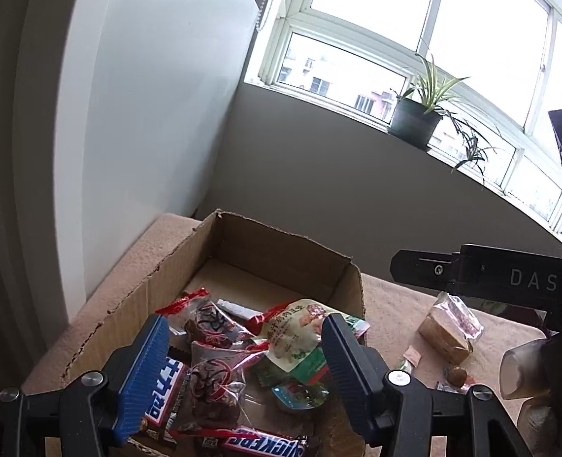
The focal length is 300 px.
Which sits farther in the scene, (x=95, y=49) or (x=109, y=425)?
(x=95, y=49)

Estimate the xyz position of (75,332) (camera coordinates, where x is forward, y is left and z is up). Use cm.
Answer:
(20.0, 16.9, -8.6)

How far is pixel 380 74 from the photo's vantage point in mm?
1373

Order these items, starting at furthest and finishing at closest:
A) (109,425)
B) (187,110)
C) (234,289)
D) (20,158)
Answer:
(187,110), (234,289), (20,158), (109,425)

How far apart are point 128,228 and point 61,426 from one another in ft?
0.996

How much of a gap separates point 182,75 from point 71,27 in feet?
0.778

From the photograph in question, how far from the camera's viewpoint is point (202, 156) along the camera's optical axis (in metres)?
0.601

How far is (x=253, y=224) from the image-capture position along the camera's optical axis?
1.091ft

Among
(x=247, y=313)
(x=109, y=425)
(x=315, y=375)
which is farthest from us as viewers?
(x=247, y=313)

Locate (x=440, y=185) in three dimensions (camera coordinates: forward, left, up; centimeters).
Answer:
(81.3, -47.8, 13.1)

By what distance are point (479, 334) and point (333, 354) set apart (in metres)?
0.384

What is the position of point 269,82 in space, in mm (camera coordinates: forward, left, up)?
(1359, 40, 712)

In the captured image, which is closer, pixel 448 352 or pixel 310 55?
pixel 448 352

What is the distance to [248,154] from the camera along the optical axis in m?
0.793

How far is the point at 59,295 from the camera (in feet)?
0.601

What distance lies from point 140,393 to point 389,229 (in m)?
0.886

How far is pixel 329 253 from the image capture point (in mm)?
330

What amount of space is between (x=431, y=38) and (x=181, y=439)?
181.5cm

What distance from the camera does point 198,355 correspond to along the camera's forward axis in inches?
7.17

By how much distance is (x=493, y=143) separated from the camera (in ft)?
4.855

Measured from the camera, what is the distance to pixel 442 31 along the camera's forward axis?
1.223 metres

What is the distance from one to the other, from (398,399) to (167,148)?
388 millimetres

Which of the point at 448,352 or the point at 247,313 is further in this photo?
the point at 448,352
